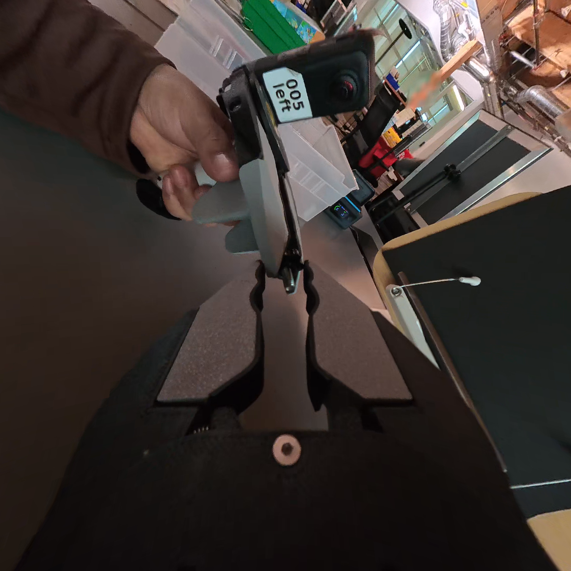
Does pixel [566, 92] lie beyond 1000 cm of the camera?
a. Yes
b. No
b
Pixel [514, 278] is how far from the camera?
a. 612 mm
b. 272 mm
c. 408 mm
b
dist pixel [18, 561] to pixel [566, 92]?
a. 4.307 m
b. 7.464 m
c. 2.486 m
b
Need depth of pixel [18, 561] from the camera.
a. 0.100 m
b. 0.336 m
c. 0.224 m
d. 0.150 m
a
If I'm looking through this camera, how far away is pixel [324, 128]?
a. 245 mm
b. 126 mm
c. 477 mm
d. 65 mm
c
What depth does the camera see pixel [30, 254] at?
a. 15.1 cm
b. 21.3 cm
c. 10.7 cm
a
